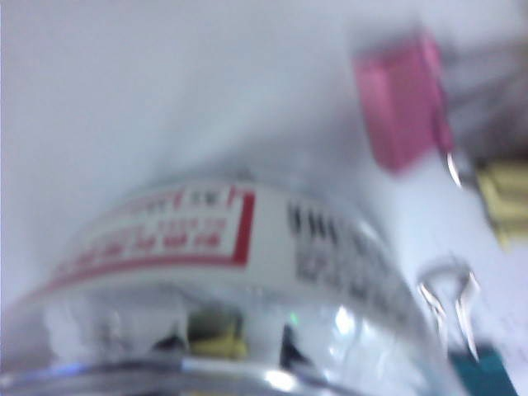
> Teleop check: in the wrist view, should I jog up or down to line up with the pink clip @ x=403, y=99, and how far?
A correction of 2 in up.
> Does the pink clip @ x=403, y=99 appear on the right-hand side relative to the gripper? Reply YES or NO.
YES.
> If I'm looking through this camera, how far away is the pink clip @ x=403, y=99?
I'd estimate 3 in.
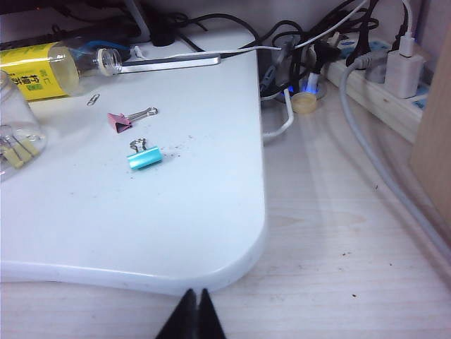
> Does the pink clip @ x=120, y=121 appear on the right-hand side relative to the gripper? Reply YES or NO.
NO.
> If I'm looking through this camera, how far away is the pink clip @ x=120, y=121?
I'd estimate 13 in.
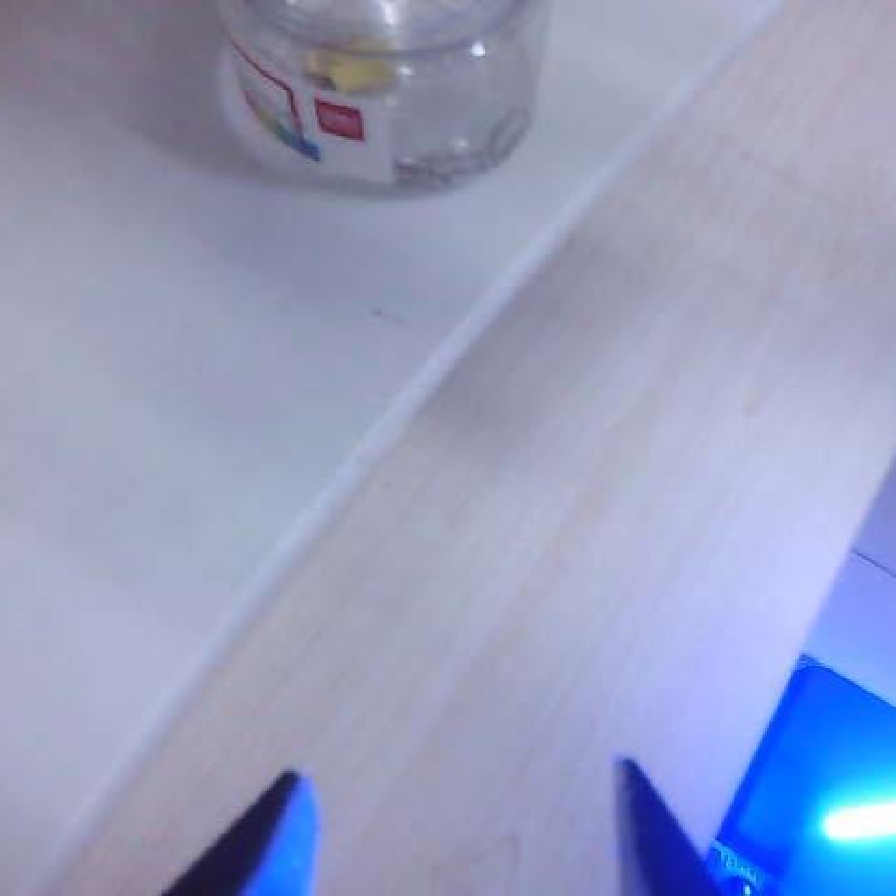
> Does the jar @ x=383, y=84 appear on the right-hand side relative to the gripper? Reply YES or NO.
NO.
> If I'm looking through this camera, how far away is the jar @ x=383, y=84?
I'd estimate 10 in.
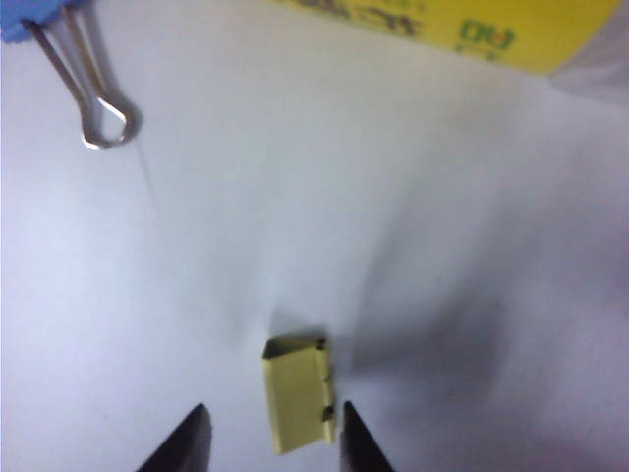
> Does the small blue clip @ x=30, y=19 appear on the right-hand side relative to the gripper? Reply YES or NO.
NO.
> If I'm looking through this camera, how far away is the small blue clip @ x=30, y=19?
I'd estimate 4 in.
